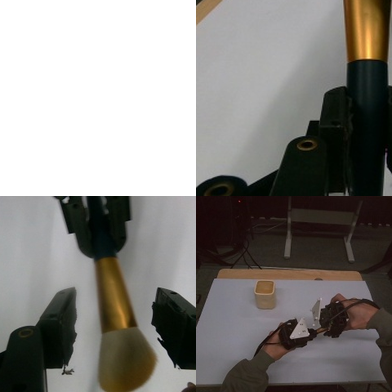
Prompt: quick q: the makeup brush seen at (365, 78) under 4cm from the cam?
Response: No.

Prompt: I want to know how far the makeup brush seen at (365, 78) is from the spot at pixel (197, 49). I need it in cm.
Response: About 36.6cm.

Prompt: How far away does the spot at pixel (248, 128) sit from the point where this was shot in cm?
Response: About 26.4cm.

Prompt: How far into the scene is the spot at pixel (382, 58), counting from the camera in cm?
Response: About 8.1cm.

Prompt: Tell me which of the spot at pixel (197, 49) and the spot at pixel (338, 70) sits nearer to the lens.
Response: The spot at pixel (338, 70).

Prompt: So how far away from us is the spot at pixel (289, 36) in this picture in cm?
Response: About 34.8cm.

Prompt: Please report the distance between the lens and the spot at pixel (240, 11). I need it in cm.
Response: About 43.8cm.

Prompt: does the spot at pixel (206, 58) sit further than 60cm away from the lens
Response: No.

